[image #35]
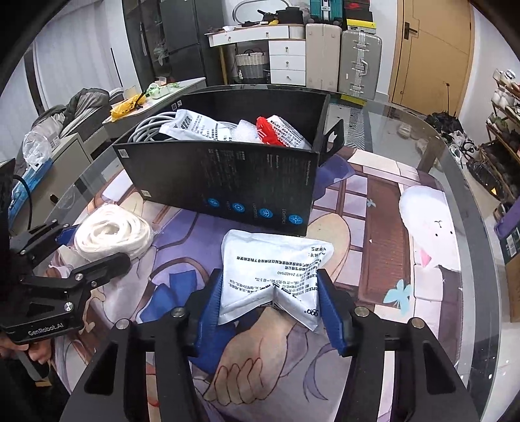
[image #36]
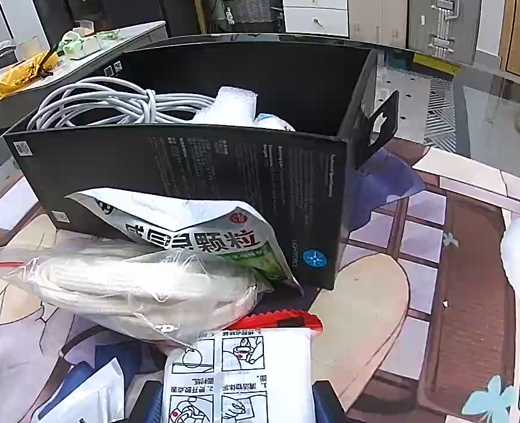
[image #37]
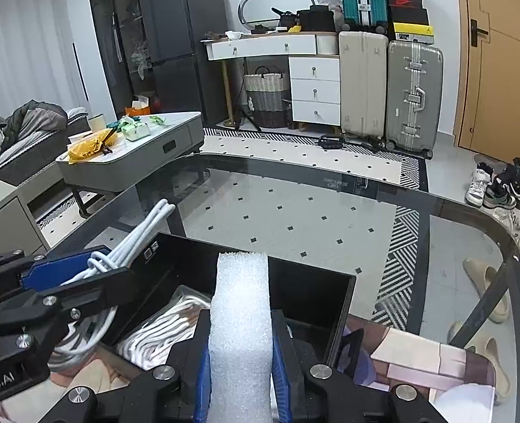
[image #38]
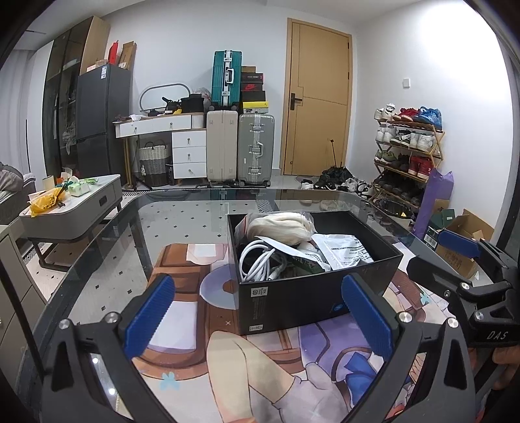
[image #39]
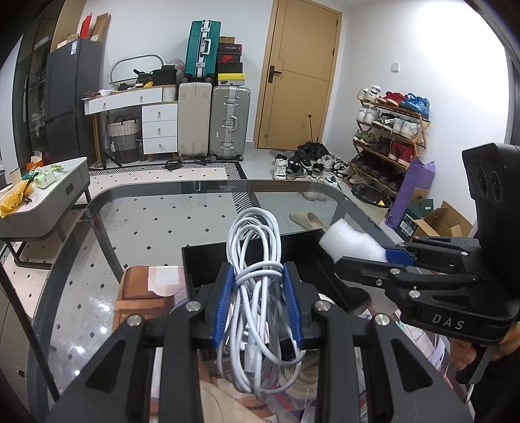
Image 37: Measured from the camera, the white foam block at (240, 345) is 3.6 inches away.
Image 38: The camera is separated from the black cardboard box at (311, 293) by 6.2 inches.
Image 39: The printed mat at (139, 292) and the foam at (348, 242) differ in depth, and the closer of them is the foam.
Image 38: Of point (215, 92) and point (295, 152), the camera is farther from point (295, 152).
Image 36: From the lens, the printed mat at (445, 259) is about 6.5 inches away.
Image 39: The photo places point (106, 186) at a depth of 49.8 inches.
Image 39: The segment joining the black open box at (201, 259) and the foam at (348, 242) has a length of 5.7 inches.
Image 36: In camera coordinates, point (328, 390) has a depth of 4.0 inches.
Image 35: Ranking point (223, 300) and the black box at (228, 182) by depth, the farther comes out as the black box at (228, 182).
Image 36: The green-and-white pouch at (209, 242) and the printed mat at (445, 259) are 4.7 inches apart.
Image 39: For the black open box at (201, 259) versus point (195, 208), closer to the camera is the black open box at (201, 259).
